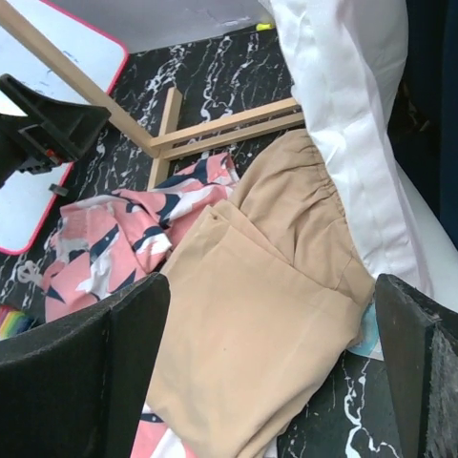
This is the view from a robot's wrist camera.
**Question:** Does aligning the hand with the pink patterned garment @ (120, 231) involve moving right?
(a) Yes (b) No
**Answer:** (b) No

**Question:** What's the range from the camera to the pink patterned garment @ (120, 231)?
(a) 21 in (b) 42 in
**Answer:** (a) 21 in

